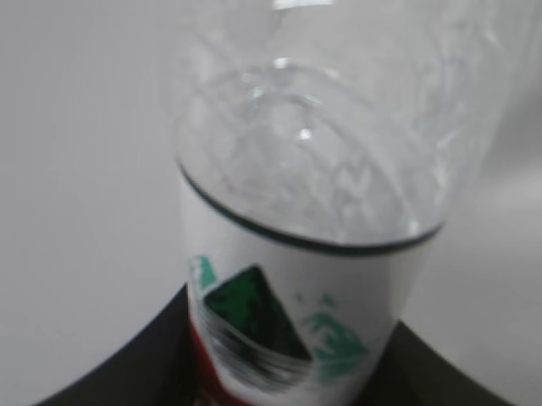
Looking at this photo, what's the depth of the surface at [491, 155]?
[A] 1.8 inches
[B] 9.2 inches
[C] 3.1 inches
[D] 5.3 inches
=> [B] 9.2 inches
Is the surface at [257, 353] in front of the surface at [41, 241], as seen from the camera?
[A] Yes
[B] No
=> [A] Yes
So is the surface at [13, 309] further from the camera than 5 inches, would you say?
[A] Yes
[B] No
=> [A] Yes
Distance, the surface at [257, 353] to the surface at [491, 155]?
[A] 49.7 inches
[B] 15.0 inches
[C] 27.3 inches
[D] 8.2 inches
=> [D] 8.2 inches
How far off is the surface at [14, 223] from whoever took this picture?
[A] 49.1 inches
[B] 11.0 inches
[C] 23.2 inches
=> [B] 11.0 inches
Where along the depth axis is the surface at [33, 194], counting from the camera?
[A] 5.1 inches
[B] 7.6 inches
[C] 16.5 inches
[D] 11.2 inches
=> [D] 11.2 inches
